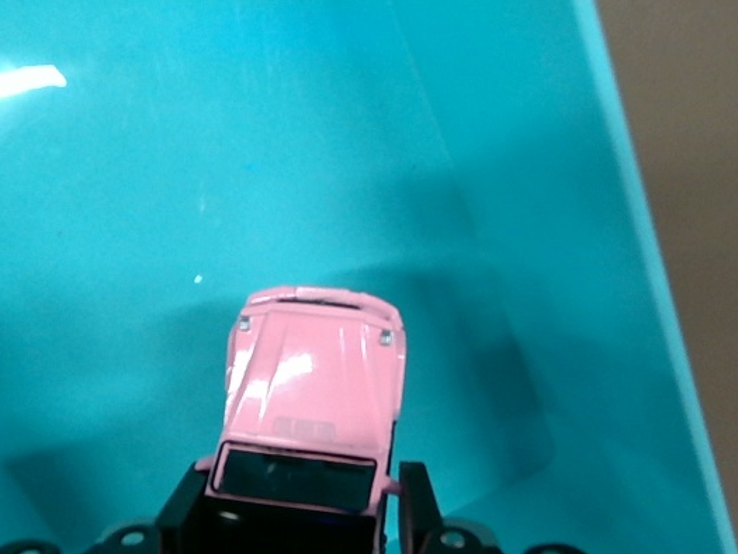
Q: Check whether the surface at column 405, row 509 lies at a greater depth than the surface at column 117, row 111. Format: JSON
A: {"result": false}
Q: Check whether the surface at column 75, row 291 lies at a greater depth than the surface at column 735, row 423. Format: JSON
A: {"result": false}
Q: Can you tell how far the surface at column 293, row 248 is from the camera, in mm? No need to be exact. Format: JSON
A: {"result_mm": 217}
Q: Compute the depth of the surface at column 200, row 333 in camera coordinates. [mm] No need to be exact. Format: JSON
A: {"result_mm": 218}
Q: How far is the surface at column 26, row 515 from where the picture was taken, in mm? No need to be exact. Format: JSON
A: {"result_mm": 214}
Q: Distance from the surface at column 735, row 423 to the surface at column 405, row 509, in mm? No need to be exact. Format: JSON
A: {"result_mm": 231}
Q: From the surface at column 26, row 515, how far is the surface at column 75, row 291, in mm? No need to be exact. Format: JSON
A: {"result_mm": 97}
